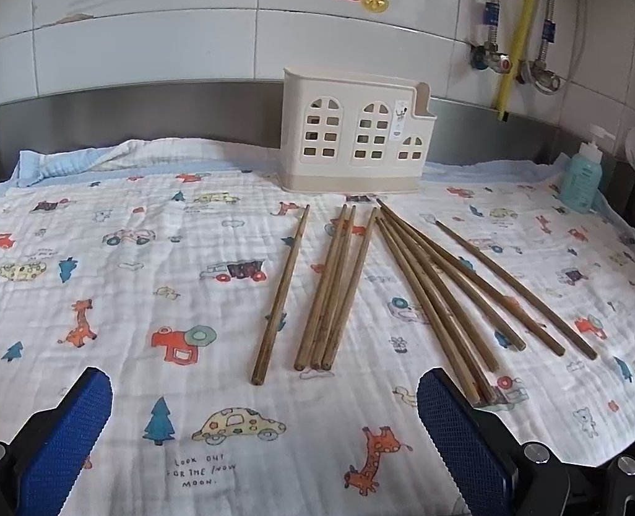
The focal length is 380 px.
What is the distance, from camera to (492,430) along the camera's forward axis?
0.255ft

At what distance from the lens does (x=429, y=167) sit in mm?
605

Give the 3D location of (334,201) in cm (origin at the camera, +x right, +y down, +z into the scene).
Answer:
(2.1, -6.6, 44.6)

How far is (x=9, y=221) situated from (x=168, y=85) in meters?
0.277

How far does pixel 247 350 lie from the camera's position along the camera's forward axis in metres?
0.242

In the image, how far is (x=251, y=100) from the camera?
49.9cm

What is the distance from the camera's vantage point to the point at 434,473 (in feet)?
0.600

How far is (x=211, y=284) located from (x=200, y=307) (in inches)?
1.15

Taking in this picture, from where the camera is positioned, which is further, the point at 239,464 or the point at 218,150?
the point at 218,150

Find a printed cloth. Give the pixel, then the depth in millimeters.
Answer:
(136, 265), 296 millimeters

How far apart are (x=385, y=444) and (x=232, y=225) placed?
0.826ft

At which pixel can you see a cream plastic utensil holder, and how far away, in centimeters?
(356, 138), 43.2 centimeters

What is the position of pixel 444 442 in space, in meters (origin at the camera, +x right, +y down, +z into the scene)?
(0.037, 0.051, 0.093)

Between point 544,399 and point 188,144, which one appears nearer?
point 544,399

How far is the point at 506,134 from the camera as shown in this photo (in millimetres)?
643

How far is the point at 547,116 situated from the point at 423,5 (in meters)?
0.378

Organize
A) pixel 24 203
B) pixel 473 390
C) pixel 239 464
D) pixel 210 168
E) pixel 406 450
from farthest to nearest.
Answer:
pixel 210 168 > pixel 24 203 > pixel 473 390 > pixel 406 450 > pixel 239 464

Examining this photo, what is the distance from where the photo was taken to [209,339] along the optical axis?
0.245m

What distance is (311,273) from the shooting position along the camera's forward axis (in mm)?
324
